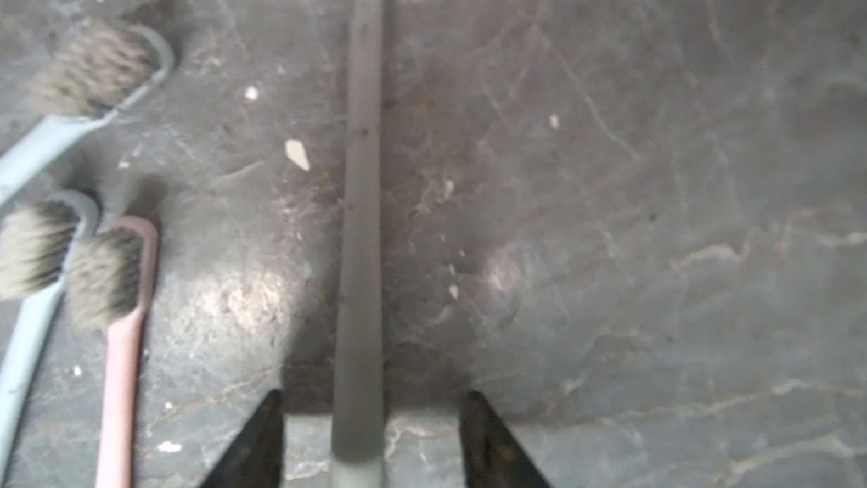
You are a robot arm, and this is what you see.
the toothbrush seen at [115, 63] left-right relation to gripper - Left.
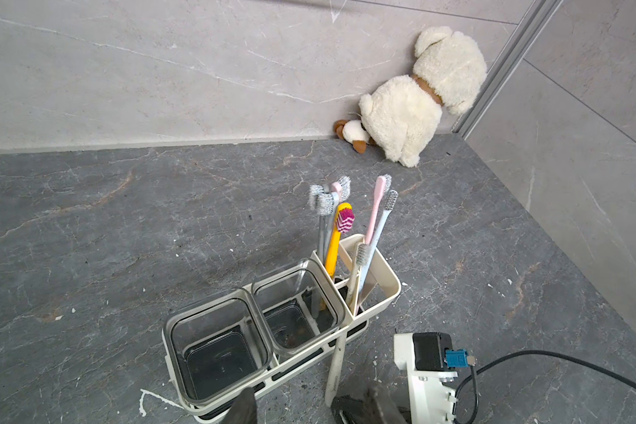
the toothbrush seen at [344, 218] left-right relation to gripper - Right.
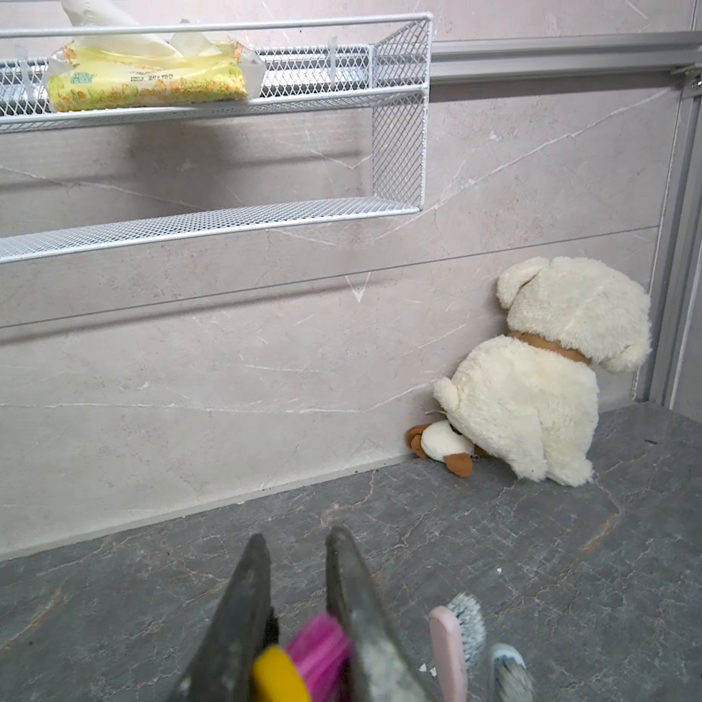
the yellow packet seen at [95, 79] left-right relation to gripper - Left.
